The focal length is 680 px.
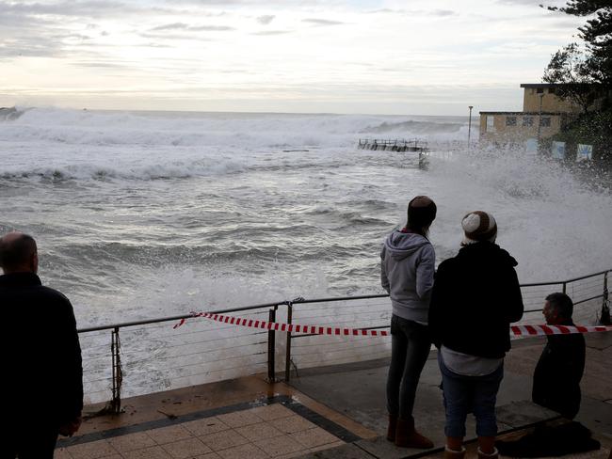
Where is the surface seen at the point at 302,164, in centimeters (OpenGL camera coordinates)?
(-26, 519, -5359)

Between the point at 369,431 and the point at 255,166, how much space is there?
45137 millimetres

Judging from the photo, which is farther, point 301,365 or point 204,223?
point 204,223

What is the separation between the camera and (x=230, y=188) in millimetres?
35844

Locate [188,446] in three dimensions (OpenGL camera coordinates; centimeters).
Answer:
(-85, -158, -492)

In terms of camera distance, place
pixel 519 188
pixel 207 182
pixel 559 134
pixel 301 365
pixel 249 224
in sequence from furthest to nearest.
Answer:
pixel 559 134, pixel 207 182, pixel 519 188, pixel 249 224, pixel 301 365

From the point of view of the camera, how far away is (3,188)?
31234mm

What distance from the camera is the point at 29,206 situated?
1038 inches

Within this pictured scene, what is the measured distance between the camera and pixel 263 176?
142 ft

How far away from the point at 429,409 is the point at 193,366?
3.74 metres

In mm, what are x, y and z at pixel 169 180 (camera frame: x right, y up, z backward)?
(-7931, 2882, -39406)

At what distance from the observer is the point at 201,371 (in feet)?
26.9

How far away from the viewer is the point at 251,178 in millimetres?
42000

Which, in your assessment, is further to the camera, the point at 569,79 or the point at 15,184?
the point at 569,79

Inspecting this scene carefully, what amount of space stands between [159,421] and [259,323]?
135 cm

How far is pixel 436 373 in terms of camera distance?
21.7ft

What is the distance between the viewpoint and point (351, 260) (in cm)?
1797

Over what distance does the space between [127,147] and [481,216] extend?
204 feet

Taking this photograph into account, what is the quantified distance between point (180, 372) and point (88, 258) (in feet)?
31.0

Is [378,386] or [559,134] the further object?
[559,134]

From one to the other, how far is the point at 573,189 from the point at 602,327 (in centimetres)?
2538

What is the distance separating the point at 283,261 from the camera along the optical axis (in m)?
17.4

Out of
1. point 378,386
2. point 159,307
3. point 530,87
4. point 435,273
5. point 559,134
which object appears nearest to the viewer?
point 435,273
